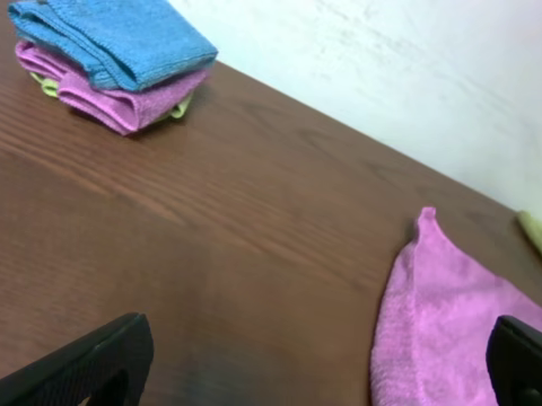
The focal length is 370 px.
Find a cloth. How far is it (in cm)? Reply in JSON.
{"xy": [129, 38], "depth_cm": 31.9}
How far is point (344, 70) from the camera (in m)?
0.593
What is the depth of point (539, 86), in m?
0.597
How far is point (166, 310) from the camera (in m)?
0.247
